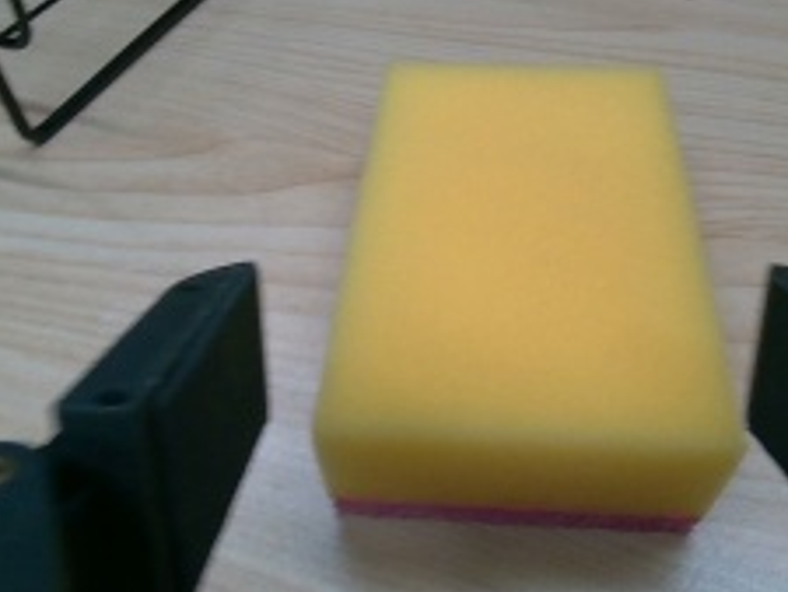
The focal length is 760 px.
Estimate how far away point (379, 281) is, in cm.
13.8
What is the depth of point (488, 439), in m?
0.124
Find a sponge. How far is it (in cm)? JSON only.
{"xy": [527, 401], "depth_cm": 12.7}
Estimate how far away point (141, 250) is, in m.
0.191
